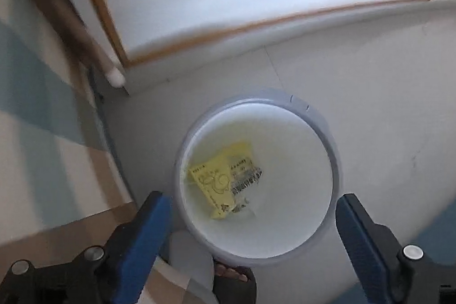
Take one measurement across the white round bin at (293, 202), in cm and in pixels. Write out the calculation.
Real size ≈ 19.2 cm
Edges: (179, 211), (335, 147)
Apparent size = √((335 - 179)² + (211 - 147)²) = 169 px
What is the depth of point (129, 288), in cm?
6.7
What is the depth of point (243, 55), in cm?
55.5
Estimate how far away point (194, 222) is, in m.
0.292
